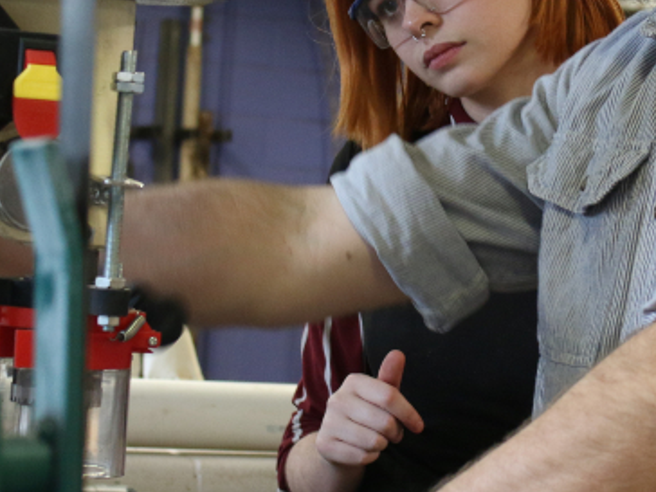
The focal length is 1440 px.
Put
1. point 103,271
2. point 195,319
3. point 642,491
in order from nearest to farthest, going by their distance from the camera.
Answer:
point 642,491
point 103,271
point 195,319

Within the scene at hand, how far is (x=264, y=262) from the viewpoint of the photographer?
4.20ft

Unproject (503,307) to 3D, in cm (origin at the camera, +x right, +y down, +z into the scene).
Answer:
(19, 7, 159)

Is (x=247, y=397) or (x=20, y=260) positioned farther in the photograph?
(x=247, y=397)

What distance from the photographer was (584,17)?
174 cm

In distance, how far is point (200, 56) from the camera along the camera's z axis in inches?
275

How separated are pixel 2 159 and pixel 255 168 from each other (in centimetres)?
607

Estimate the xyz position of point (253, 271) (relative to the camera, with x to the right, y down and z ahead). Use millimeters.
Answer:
(-65, 22, 1281)

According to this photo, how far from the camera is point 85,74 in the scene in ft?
1.55

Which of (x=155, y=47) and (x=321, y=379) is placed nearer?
(x=321, y=379)

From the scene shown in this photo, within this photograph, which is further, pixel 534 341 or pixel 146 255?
pixel 534 341

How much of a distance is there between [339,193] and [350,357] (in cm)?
51

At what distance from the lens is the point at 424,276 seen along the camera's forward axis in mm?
1242

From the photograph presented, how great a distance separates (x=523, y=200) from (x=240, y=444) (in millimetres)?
1197

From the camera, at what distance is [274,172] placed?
716 cm

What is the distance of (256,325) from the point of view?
1.31 metres

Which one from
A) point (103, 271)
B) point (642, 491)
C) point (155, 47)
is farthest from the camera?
point (155, 47)

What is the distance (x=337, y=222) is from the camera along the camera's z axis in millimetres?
1275

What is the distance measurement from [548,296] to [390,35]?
642 millimetres

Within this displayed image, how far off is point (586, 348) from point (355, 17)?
77 cm

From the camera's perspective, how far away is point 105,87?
1.08m

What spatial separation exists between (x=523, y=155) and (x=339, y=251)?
188 mm

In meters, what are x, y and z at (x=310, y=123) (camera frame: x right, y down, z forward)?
(-0.09, -0.62, 7.24)
